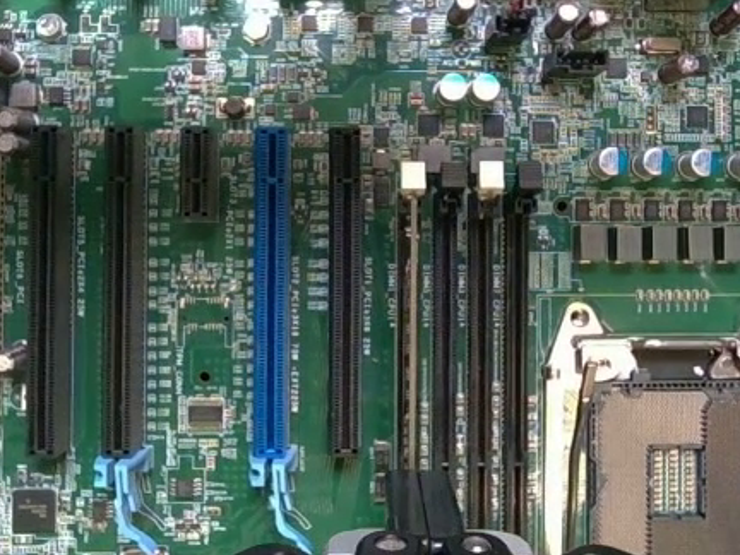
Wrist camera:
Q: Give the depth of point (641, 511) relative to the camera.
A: 199 millimeters.
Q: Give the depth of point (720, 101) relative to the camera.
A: 198 millimeters.
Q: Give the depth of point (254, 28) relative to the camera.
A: 192 millimeters.
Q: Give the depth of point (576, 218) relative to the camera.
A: 197 millimeters.
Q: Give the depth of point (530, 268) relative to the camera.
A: 197 millimeters.
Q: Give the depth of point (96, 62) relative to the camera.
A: 190 millimeters.
